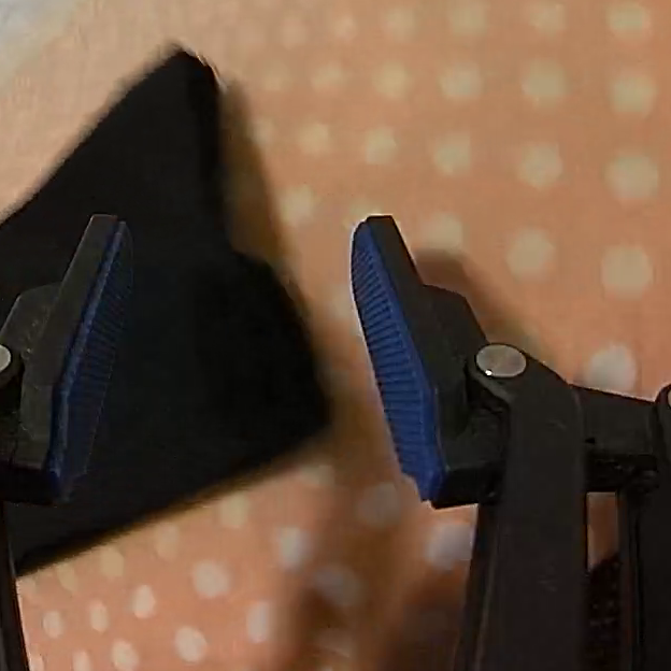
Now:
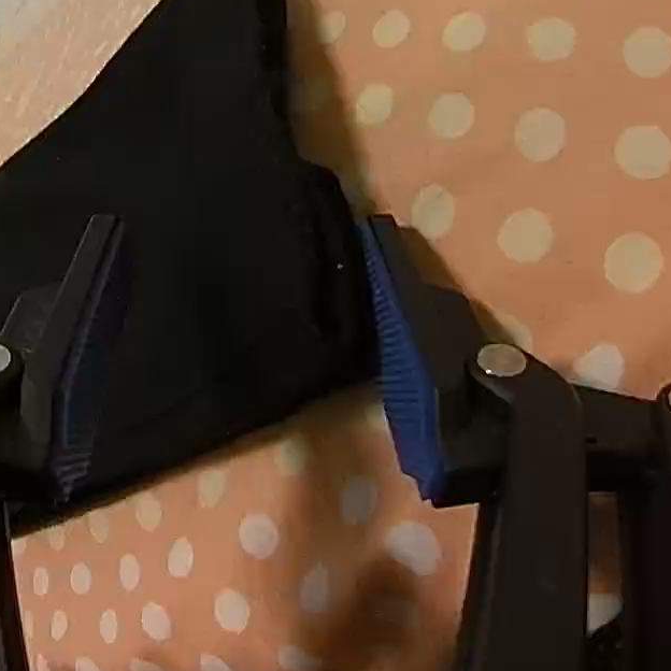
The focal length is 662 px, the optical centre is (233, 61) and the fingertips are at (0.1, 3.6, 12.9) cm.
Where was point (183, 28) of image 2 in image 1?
[129, 121]
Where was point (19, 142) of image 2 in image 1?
out of view
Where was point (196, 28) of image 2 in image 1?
[141, 121]
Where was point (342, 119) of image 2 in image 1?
[270, 216]
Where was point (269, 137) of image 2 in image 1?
[207, 228]
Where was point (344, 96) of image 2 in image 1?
[272, 195]
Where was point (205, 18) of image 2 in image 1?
[149, 114]
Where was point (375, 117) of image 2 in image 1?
[299, 217]
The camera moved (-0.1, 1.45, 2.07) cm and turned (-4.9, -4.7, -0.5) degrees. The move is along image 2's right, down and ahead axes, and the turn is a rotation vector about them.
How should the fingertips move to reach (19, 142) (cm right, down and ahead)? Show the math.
Same point in image 1: out of view, so can't triangulate
Depth: about 31.8 cm
Right of the camera: about -10.7 cm
Down from the camera: about 4.1 cm
From the fingertips = (right, down, depth) - fingertips = (-10.7, 4.1, 31.8) - (0.1, 3.6, 12.9) = (-10.8, 0.5, 18.9) cm
Would closing now pinch that exact spot? no
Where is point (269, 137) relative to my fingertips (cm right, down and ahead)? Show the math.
Same point in image 1: (207, 228)
Lens distortion: too large to triangulate
Depth: about 14.5 cm
Right of the camera = (x - centre x) * depth / focal length = (269 - 233) * 14.5 / 662 = 0.8 cm
Down from the camera = (y - centre y) * depth / focal length = (137 - 61) * 14.5 / 662 = 1.7 cm
From the fingertips = (right, down, depth) - fingertips = (0.8, 1.7, 14.5) - (0.1, 3.6, 12.9) = (0.7, -1.9, 1.6) cm
Would closing now pinch that exact spot? no
